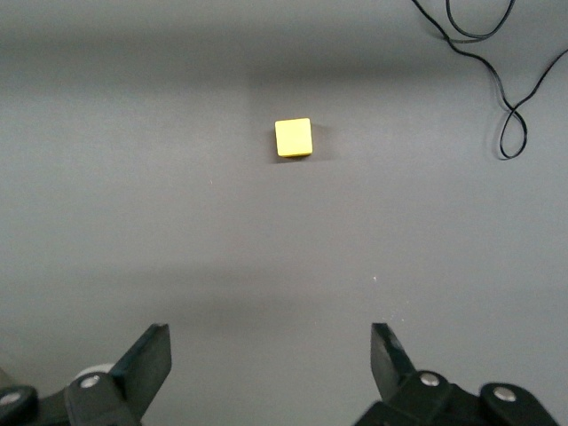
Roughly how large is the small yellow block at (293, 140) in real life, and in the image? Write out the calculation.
Real span ≈ 5.0 cm
Edges: (292, 120), (295, 155)
Span in the image = √((295 − 292)² + (155 − 120)²) = 35 px
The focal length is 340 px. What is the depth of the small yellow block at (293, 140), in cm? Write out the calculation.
Depth = focal length × real span ÷ span in the image = 340 × 5.0 ÷ 35 = 48.6 cm
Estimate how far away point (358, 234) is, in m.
0.55
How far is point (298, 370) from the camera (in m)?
0.59
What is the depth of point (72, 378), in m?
0.61
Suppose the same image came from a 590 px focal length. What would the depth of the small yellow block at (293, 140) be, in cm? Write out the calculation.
Depth = focal length × real span ÷ span in the image = 590 × 5.0 ÷ 35 = 84.3 cm
